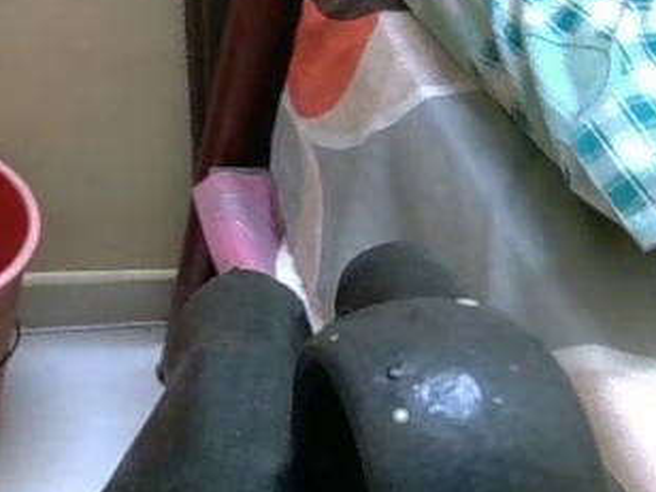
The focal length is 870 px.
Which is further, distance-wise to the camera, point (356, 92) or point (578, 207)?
point (356, 92)

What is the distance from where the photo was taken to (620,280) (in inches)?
16.10

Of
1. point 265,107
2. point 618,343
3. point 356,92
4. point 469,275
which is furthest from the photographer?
point 265,107

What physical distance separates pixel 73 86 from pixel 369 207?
40.3 cm

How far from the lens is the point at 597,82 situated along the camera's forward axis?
385 mm

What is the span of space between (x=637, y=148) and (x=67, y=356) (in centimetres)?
77.3

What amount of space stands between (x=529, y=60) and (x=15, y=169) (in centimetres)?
60.5

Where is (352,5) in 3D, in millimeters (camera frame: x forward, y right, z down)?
(591, 16, -163)

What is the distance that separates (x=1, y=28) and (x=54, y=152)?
142 mm

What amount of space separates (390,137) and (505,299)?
0.146 metres

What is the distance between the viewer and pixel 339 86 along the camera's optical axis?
597mm

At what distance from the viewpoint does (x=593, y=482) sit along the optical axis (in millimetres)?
73

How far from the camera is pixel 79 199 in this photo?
910 mm

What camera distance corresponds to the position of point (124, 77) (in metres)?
0.827

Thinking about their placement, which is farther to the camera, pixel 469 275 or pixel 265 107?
pixel 265 107

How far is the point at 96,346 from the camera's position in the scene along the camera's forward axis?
3.308 ft

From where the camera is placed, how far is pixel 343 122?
1.937 feet

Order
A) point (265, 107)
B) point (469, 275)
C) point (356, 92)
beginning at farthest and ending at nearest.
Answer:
point (265, 107) → point (356, 92) → point (469, 275)

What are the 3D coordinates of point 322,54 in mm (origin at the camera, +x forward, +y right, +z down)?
(620, -4, -137)

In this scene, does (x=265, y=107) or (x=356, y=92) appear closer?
(x=356, y=92)

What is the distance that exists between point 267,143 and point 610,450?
0.458 meters

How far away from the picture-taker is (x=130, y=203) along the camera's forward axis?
3.049ft

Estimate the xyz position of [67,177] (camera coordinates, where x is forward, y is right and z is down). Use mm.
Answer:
(887, -271, -72)
